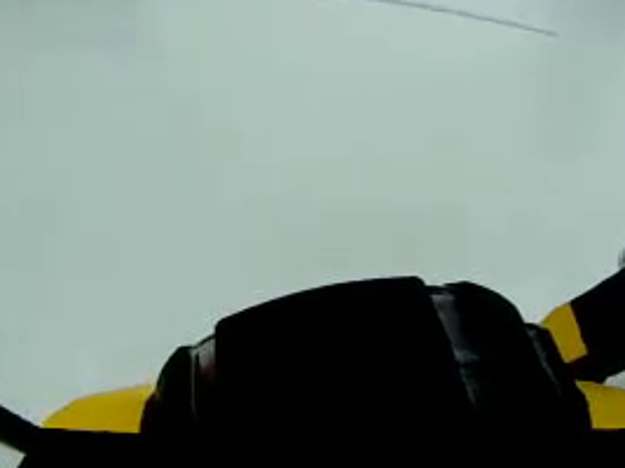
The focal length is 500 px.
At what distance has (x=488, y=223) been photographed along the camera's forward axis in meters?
0.23

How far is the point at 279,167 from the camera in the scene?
0.23 metres

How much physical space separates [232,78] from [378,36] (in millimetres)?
148

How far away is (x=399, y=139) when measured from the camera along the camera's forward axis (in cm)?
27.2

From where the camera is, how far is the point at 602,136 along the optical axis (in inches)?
13.15

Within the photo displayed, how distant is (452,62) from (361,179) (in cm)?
19.0

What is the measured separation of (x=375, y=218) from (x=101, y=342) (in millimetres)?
129

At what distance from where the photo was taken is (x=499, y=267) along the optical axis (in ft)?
0.70

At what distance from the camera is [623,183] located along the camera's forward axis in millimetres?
291

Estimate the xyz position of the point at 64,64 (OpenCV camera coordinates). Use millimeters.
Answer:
(-153, -95, 260)

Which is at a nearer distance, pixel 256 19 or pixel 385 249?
pixel 385 249

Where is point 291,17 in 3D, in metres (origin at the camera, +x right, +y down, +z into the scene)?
(-0.020, -0.169, 0.365)

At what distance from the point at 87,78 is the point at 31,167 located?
0.08 meters

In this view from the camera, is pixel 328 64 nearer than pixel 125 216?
No

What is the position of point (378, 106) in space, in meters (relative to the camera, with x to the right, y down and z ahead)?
(0.039, -0.078, 0.293)

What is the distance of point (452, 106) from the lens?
1.029 feet

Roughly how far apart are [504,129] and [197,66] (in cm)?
20.3

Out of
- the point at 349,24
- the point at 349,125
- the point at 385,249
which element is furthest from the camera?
the point at 349,24

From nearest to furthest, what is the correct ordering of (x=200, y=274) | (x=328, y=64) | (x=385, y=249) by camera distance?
(x=200, y=274) → (x=385, y=249) → (x=328, y=64)

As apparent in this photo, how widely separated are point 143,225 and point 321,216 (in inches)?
3.01

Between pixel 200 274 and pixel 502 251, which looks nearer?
pixel 200 274

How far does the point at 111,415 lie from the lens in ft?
0.30

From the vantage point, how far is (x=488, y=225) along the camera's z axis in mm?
233
